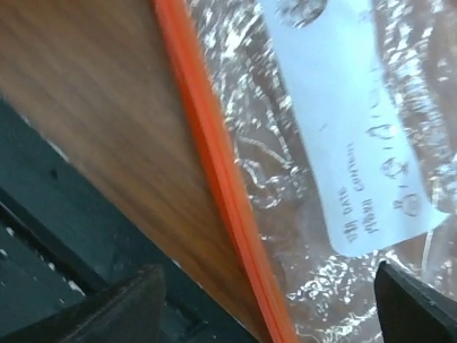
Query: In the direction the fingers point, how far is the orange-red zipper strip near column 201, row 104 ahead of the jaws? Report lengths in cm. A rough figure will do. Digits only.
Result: 7
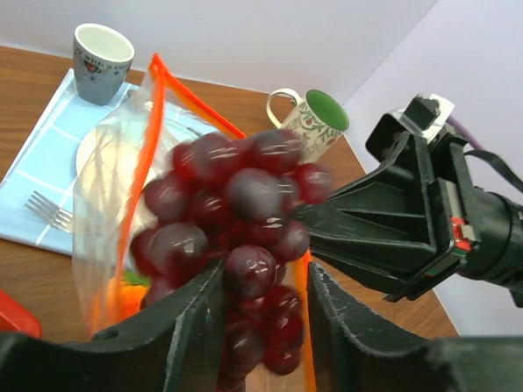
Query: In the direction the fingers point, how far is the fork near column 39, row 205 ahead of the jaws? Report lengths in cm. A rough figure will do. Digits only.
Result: 17
